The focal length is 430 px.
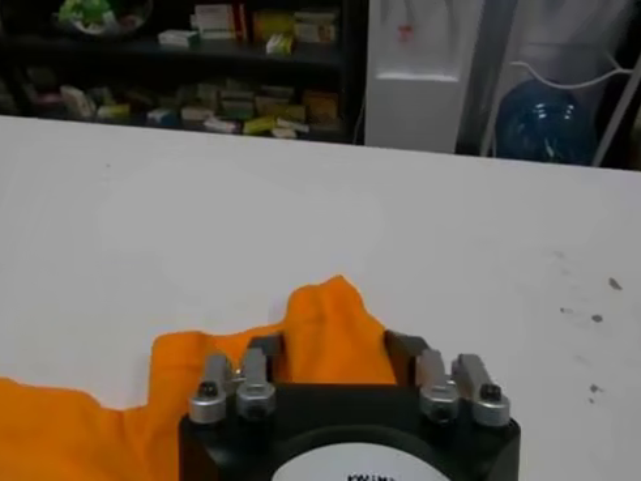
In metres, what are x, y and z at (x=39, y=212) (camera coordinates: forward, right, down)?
(0.322, -0.215, -0.021)

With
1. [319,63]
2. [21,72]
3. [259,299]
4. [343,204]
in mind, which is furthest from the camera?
[21,72]

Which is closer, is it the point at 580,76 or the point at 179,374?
the point at 179,374

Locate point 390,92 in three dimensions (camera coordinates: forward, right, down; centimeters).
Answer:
(130.7, 21.4, -45.2)

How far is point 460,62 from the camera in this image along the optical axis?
1215 millimetres

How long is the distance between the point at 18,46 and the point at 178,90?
1.944 feet

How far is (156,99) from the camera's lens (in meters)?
1.85

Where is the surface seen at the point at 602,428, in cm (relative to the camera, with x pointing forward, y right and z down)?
(19.1, 12.6, 8.4)

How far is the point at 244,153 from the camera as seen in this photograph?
1.212 feet

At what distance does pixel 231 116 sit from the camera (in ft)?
5.70

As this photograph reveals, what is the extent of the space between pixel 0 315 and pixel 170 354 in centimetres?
11.9

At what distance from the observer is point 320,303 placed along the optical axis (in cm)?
23.7

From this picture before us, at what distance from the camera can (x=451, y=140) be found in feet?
4.50

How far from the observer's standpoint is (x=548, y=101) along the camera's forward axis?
1.32 meters

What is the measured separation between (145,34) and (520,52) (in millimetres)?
1364

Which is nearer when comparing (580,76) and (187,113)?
(580,76)

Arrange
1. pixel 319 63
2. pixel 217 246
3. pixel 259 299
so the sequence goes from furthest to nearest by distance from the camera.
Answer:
pixel 319 63 > pixel 217 246 > pixel 259 299

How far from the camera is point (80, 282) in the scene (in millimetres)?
268

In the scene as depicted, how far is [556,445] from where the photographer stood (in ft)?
0.61

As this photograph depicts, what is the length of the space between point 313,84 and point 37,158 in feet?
4.80

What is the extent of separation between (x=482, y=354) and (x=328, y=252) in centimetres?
11.0

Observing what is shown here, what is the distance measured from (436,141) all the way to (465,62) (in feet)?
0.85

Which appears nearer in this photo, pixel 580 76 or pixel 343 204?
pixel 343 204
